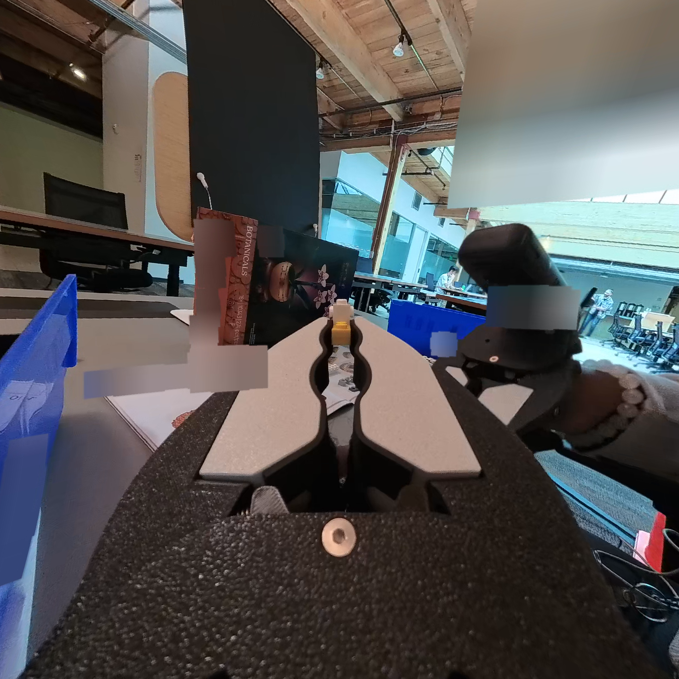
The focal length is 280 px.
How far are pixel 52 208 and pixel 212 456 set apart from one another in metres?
2.770

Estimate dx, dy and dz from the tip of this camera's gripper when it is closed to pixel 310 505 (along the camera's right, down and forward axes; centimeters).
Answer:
(-1.9, 11.5, 3.9)

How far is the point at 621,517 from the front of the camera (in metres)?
1.300

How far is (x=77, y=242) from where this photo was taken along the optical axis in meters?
1.438

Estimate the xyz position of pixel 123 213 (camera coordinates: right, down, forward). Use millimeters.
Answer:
(-1718, -1006, 2267)

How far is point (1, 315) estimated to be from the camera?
0.375 m

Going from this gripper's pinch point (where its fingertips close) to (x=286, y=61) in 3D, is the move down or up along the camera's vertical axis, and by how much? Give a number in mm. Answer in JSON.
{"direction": "up", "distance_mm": 537}

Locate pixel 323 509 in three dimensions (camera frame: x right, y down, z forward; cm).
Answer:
(-1.0, 11.0, 18.5)

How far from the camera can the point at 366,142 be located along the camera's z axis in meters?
4.939

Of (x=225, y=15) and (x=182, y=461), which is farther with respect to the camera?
(x=225, y=15)

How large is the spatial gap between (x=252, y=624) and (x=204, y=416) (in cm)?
4.9

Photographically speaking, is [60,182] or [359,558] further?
[60,182]

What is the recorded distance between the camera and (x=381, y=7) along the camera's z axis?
2.946 metres

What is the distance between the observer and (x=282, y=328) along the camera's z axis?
0.479m

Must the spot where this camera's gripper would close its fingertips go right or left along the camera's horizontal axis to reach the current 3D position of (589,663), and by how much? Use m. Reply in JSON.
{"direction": "right", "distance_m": 0.032}

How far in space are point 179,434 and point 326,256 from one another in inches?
18.23

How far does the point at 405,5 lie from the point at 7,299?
4.264 metres

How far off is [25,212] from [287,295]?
1.631 m

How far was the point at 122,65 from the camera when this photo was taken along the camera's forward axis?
3609 mm

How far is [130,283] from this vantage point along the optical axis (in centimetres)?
195.2

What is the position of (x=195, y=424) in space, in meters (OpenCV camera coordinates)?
(-0.038, 0.023, 0.076)

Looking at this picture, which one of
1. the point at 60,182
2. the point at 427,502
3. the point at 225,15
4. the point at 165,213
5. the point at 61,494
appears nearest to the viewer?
the point at 427,502

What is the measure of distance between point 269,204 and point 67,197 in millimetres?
2350

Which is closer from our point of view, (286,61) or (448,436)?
(448,436)

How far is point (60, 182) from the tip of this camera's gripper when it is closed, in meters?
2.785

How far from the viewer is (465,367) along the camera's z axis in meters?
0.225

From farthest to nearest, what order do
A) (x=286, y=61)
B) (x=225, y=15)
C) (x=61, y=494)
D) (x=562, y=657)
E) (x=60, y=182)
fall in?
(x=60, y=182)
(x=286, y=61)
(x=225, y=15)
(x=61, y=494)
(x=562, y=657)
